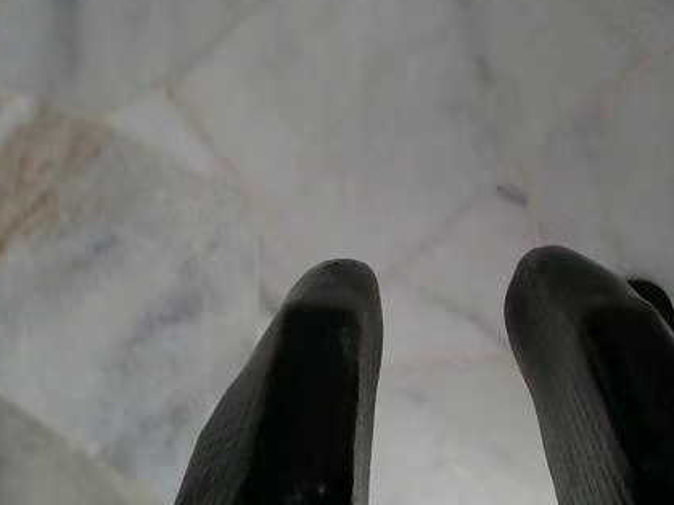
Could you estimate how far the point at x=649, y=180 is from the camera, in centimeters? Return JSON.

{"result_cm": 60.6}

Could you estimate how far the point at x=517, y=39 is from the camera, in centimeters? Return JSON.

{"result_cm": 64.4}

Could you estimate how far the point at x=472, y=401 is from the camera, in centimeters? Return JSON.

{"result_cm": 64.3}

